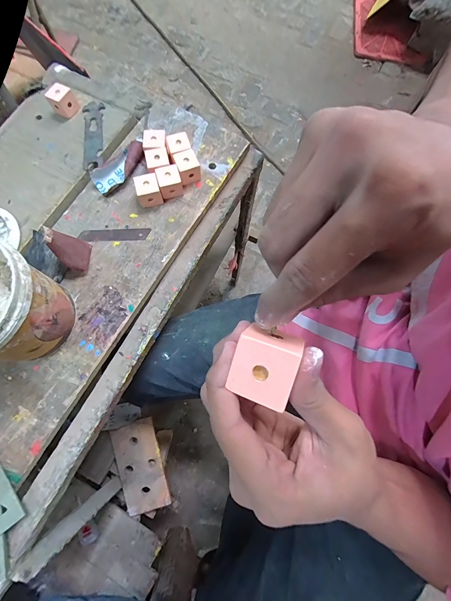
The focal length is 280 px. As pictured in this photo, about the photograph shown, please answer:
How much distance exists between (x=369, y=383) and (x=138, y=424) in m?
0.477

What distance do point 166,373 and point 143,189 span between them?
0.266m

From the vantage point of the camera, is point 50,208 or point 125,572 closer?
point 50,208

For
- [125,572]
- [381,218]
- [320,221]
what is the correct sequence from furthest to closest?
[125,572]
[320,221]
[381,218]

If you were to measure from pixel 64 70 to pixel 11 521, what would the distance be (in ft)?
2.258

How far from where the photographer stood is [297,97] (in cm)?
133.0

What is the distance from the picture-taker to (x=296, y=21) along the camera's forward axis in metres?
1.512

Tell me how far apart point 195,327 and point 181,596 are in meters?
0.618

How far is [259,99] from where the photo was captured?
1348 mm

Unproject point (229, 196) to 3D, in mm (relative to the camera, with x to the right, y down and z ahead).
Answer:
(7, -163, 444)

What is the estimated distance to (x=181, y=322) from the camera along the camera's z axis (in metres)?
0.444

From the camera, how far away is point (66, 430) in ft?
1.153

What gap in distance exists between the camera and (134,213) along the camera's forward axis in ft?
1.345

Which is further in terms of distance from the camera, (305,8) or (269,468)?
(305,8)

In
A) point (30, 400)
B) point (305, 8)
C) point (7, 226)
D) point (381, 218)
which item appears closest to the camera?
point (381, 218)

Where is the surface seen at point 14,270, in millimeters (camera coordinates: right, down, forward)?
(-195, -28, 260)

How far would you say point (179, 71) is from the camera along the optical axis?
1380 millimetres

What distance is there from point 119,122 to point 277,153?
0.986m

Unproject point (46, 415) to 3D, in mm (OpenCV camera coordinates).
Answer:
(-217, 139, 342)

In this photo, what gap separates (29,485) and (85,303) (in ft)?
0.739

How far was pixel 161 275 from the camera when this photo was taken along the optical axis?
0.393m

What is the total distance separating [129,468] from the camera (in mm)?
605

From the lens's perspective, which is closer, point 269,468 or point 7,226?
point 269,468
